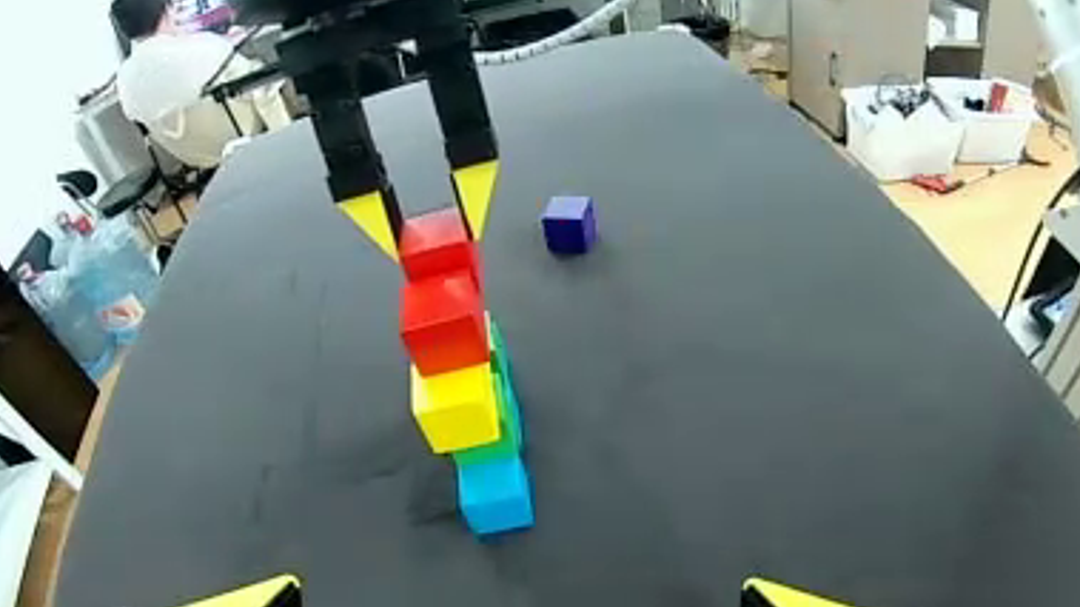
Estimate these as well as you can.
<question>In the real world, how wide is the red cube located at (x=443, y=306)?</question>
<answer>3.3cm</answer>
